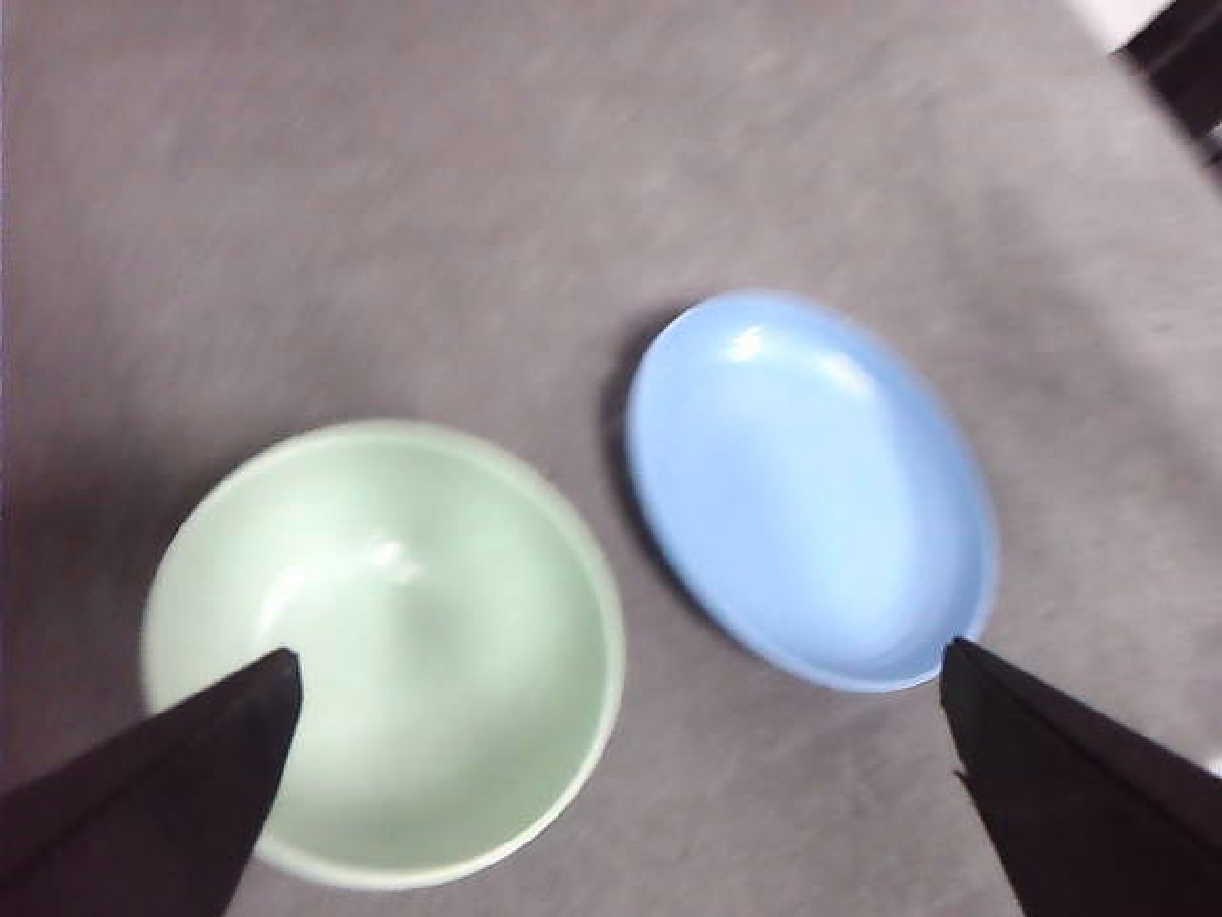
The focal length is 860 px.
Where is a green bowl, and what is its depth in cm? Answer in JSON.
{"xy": [440, 591], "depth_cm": 32.5}
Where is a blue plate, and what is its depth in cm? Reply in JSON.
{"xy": [812, 491], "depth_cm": 42.3}
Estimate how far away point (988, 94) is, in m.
0.724
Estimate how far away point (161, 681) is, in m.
0.229
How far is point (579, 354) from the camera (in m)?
0.404
